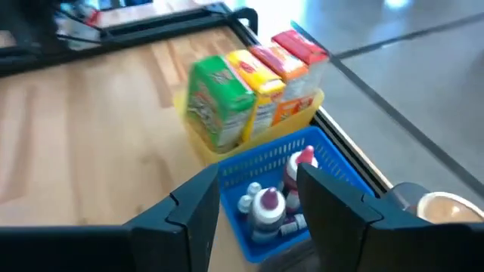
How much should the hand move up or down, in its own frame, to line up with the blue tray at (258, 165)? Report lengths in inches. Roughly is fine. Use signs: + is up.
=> -4
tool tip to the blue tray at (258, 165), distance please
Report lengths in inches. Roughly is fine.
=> 8
